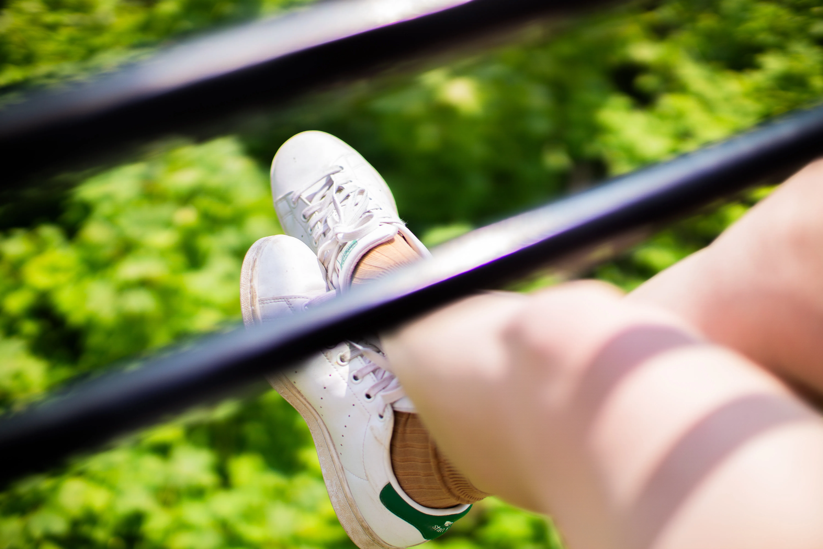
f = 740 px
1. The white leather upper at <310, 170> vs the green heel tab at <417, 516>, which is nearer the lens?
the green heel tab
2. At what distance from the camera does the white shoelace at <337, 216> appear?
626 mm
3. Could you estimate how far point <29, 425> is from the camera?
249 mm
4. Give me the depth of point <425, 210>.
892 mm
5. Compare point <491, 442> with point <204, 348>: which one is closer to the camera?
point <204, 348>
6. Give the 3D distance separating the white leather upper at <310, 170> and the green heel tab at <417, 516>.
309 mm
